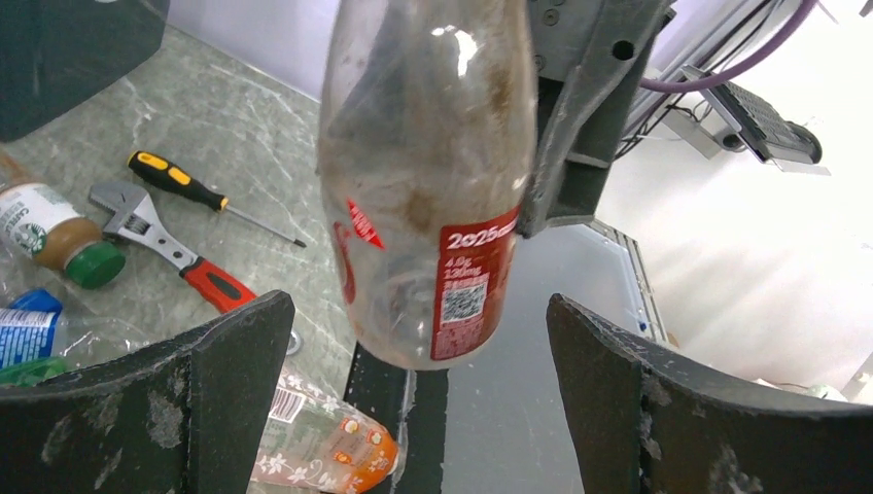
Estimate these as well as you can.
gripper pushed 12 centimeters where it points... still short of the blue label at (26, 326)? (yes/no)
no
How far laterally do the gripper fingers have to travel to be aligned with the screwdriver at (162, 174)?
28.5 centimeters left
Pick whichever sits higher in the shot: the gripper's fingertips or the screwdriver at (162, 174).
the screwdriver at (162, 174)
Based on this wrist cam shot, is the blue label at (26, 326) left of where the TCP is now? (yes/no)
yes
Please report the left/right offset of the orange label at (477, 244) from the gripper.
1.6 centimeters right
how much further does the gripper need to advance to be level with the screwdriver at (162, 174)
27.1 centimeters
